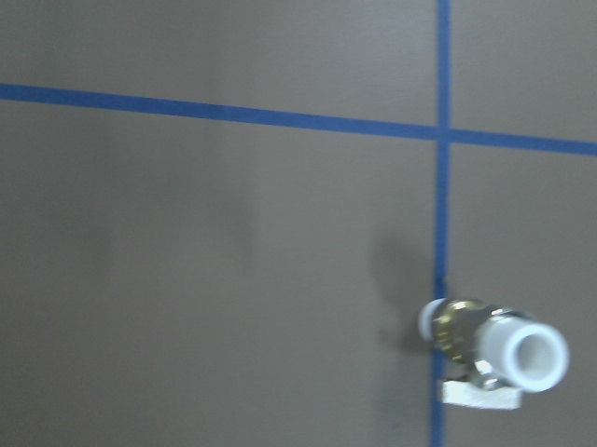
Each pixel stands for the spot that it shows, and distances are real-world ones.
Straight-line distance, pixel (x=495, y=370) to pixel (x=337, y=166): 0.156 meters.
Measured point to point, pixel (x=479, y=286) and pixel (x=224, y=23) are 0.252 meters apart.
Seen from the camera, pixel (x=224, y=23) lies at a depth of 0.290 meters.
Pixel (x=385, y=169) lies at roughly 0.300 meters from the camera.
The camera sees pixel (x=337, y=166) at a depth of 0.296 meters.
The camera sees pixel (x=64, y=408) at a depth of 0.271 meters.
